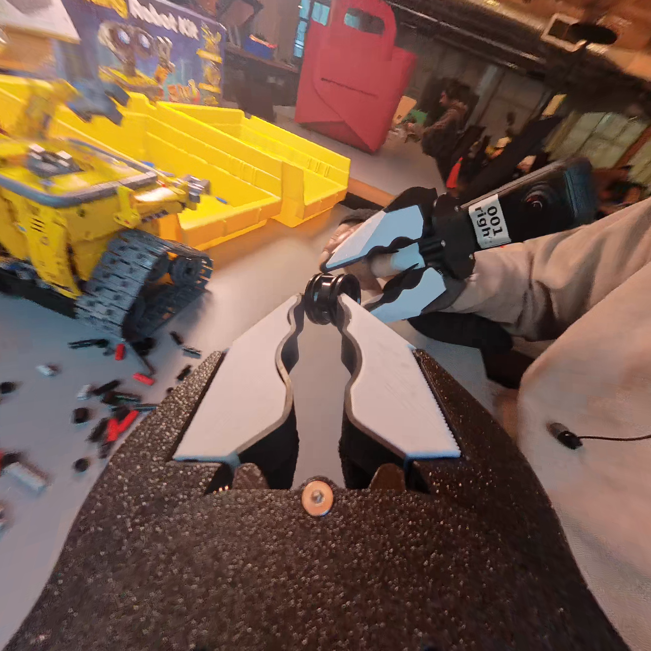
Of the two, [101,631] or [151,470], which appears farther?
[151,470]

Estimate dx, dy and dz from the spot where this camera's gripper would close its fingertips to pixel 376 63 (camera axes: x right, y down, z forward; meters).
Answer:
(0.147, -0.746, 0.639)

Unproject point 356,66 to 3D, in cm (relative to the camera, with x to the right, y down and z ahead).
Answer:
(9.2, -76.2, 80.4)

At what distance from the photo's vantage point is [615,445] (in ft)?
0.607

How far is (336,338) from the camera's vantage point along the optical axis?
321 mm

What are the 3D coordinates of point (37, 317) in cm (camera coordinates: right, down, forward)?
(-24.5, -0.6, 23.2)

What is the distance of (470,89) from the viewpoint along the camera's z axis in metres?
4.676

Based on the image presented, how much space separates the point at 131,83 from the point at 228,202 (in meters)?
0.246

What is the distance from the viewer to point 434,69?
15.668 feet

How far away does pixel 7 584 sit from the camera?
132 millimetres

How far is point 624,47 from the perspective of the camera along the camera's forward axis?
4.059 metres

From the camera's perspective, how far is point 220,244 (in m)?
0.392

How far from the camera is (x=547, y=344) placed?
448 mm

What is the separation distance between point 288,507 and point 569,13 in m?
7.471

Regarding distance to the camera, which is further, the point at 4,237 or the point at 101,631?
the point at 4,237

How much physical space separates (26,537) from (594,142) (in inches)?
289.03

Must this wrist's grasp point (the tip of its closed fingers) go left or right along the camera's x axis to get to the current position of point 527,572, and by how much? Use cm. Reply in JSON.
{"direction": "right", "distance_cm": 3.2}

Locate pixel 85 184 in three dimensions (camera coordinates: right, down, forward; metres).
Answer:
(-0.164, -0.096, 0.186)

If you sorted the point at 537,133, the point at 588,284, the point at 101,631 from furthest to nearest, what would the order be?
the point at 537,133, the point at 588,284, the point at 101,631

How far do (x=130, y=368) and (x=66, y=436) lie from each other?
6.0 cm

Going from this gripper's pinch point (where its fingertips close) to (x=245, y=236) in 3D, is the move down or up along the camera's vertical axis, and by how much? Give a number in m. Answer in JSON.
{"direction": "up", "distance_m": 0.126}

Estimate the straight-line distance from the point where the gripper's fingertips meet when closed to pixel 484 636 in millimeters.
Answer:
130

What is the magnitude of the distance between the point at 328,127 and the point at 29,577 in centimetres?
111.5

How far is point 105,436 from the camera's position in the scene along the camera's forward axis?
184 mm

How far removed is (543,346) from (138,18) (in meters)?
0.823

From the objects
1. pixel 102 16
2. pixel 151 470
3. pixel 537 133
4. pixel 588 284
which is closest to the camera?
pixel 151 470

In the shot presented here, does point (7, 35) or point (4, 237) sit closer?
point (4, 237)
